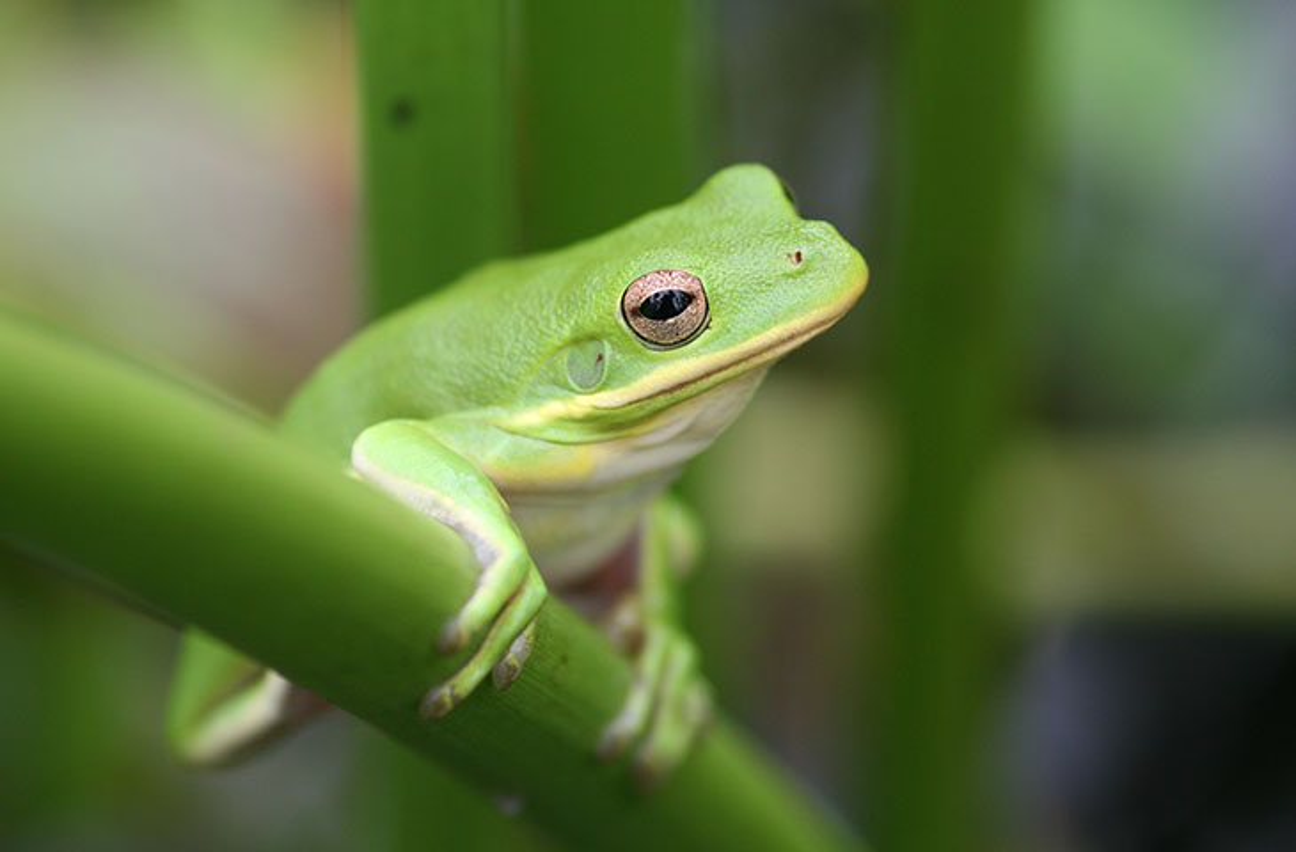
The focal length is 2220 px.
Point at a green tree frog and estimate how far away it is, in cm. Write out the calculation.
Position in the image: (558, 442)
Endpoints: (201, 762), (792, 208)
Apparent size = sqrt((792 - 201)^2 + (762 - 208)^2) = 810 px
Actual size: about 4.2 cm
Distance from the camera = focal length * actual size / apparent size = 2220 * 4.2 / 810 = 11.5 cm
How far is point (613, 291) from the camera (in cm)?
11.2
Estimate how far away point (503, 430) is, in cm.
11.7
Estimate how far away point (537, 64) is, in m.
0.111
